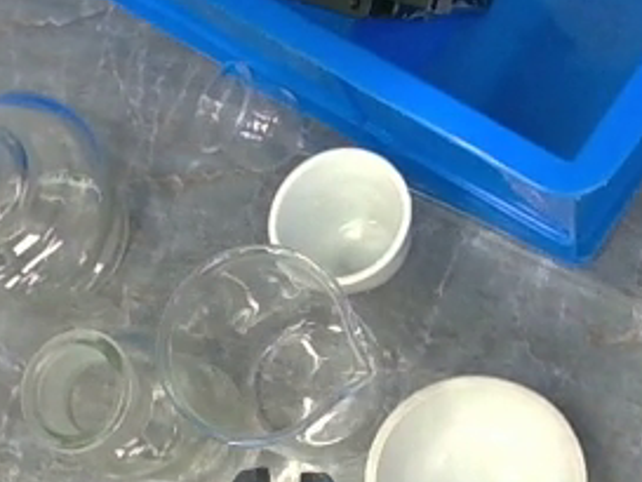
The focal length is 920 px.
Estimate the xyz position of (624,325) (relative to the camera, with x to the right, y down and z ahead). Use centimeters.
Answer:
(9.7, 2.7, 29.6)

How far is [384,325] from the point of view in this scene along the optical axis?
1.037ft

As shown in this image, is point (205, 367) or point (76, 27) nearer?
point (205, 367)

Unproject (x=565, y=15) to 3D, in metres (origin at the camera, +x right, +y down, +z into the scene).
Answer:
(0.084, -0.077, 0.332)

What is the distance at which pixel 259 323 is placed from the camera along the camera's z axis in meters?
0.293

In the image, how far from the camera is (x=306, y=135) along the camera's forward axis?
0.346 metres

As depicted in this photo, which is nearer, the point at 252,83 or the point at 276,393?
the point at 276,393

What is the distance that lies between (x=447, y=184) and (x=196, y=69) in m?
0.121

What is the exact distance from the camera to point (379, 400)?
307mm

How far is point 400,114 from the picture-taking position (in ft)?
0.823

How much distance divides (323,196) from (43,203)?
0.094m

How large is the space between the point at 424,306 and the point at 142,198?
118 millimetres

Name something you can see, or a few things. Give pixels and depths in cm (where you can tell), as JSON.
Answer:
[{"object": "larger white dish", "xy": [478, 480], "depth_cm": 28.1}, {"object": "small white dish", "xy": [342, 215], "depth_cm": 31.7}, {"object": "clear beaker", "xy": [266, 351]}, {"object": "smaller beaker", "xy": [85, 393]}, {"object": "glass flask", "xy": [8, 205]}]

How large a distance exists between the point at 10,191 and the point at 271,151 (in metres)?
0.096

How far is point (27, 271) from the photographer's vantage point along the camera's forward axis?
1.015 ft

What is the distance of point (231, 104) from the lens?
1.177ft

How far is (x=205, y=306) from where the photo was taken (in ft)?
0.974

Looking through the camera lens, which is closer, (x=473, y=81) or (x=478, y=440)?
(x=478, y=440)
